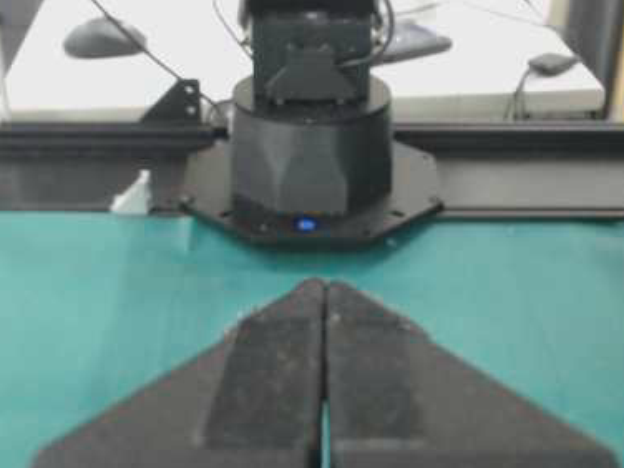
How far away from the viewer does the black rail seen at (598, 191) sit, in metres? 0.868 m
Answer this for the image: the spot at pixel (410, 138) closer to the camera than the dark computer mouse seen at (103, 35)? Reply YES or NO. YES
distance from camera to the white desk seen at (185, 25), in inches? 49.4 in
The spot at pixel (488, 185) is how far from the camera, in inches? 34.5 in
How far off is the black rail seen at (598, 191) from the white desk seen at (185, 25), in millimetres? 577 mm
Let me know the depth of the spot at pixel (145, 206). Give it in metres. 0.823 m
